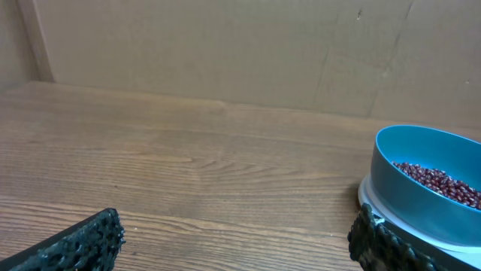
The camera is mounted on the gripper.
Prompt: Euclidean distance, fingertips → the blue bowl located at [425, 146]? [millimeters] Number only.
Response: 366

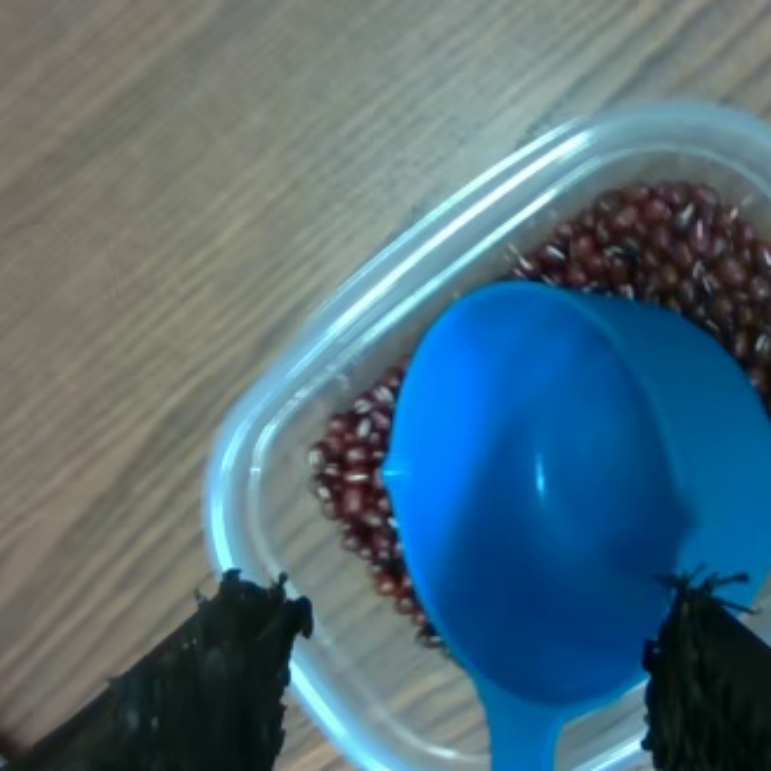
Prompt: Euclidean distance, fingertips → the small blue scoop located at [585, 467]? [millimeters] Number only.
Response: 96

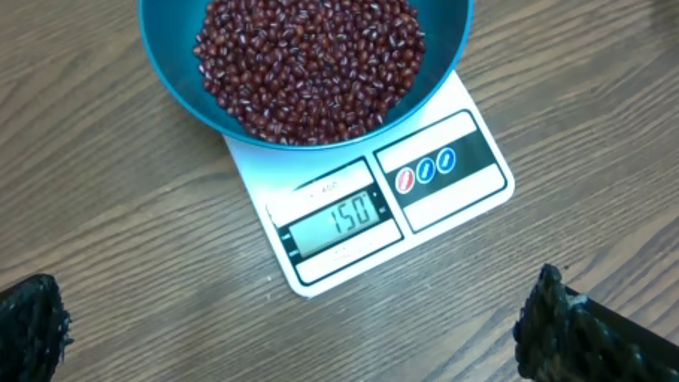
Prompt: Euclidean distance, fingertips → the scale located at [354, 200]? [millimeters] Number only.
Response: 203

